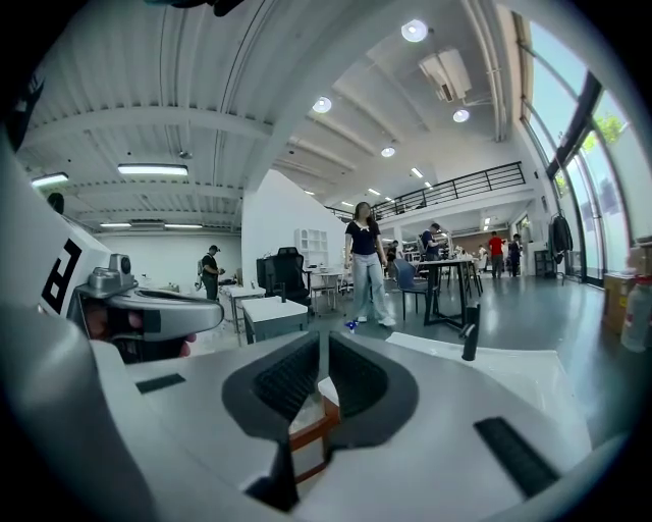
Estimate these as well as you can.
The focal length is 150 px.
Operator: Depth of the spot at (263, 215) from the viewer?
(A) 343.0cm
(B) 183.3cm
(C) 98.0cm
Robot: (A) 343.0cm
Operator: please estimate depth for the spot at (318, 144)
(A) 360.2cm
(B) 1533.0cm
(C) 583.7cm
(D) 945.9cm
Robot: (C) 583.7cm
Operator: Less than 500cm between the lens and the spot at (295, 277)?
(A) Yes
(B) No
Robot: (A) Yes
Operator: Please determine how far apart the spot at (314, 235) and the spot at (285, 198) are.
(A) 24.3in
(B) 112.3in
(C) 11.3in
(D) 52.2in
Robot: (D) 52.2in
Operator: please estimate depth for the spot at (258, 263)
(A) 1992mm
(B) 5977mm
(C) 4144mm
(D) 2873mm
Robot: (D) 2873mm
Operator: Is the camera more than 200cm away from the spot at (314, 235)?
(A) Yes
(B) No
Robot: (A) Yes
